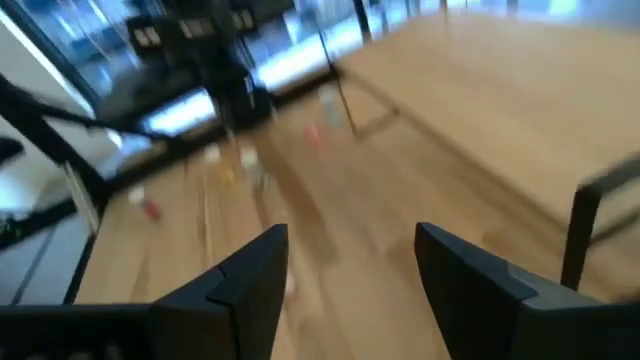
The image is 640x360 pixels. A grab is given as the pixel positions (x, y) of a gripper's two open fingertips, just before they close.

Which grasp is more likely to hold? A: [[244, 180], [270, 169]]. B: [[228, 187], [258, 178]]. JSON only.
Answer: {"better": "A", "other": "slips"}

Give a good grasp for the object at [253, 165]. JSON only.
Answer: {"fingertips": [[244, 176], [269, 165]]}

